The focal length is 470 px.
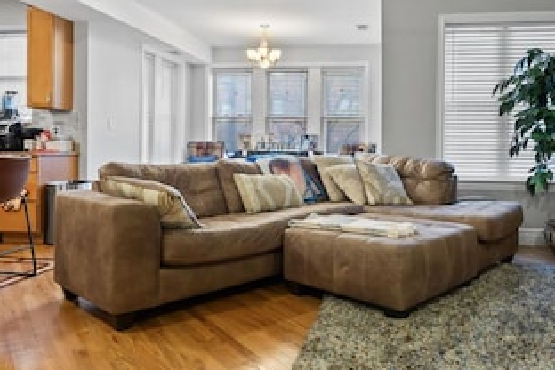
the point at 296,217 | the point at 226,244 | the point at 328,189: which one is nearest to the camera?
the point at 226,244

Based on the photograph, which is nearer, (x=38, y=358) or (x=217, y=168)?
(x=38, y=358)

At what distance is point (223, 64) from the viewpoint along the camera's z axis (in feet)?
25.2

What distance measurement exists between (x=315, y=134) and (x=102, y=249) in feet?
17.5

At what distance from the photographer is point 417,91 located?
450 centimetres

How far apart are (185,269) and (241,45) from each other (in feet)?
18.2

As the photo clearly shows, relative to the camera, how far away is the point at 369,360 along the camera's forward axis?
198 centimetres

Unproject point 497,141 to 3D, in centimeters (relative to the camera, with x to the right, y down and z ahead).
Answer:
(217, -43, 441)

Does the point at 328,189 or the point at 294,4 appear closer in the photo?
the point at 328,189

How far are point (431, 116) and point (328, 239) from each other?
2.35 m

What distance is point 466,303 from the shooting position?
104 inches

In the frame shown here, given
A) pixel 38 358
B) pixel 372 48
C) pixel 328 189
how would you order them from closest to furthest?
pixel 38 358, pixel 328 189, pixel 372 48

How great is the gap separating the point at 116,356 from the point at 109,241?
1.84 ft

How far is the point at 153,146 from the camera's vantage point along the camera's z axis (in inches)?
268

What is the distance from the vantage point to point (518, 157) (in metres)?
4.37

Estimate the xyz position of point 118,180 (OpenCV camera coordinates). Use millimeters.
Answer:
(-884, -39, 2822)

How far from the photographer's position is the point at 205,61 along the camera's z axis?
748cm

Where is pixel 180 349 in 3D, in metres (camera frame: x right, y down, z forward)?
(-0.42, 0.73, 2.26)

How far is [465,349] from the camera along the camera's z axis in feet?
6.72

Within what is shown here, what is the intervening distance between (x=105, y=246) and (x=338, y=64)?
5607mm

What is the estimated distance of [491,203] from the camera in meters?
3.74

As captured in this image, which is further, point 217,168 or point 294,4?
point 294,4

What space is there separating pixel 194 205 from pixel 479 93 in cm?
293
